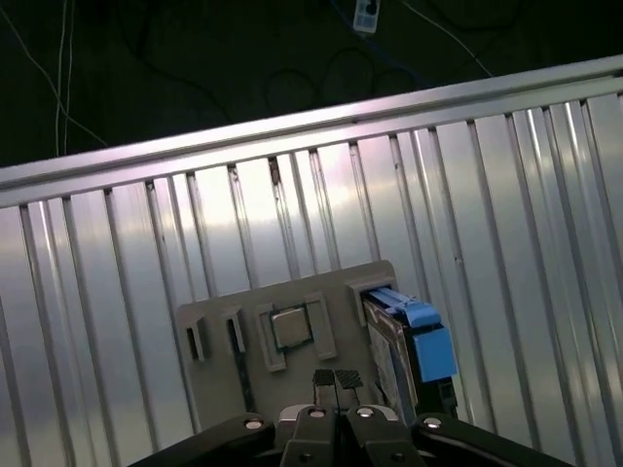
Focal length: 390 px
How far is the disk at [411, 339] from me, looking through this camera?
roughly 21.4 cm

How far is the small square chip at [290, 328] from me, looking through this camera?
roughly 35.0 cm

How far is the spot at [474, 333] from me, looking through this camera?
roughly 37.5 cm

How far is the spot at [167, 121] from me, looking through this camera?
roughly 117.7 cm

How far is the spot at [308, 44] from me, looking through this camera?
roughly 119.7 cm

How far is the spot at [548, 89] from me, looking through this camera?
roughly 38.4 cm

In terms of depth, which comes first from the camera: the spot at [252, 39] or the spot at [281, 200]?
the spot at [281, 200]

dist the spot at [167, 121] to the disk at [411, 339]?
roughly 115.9 cm

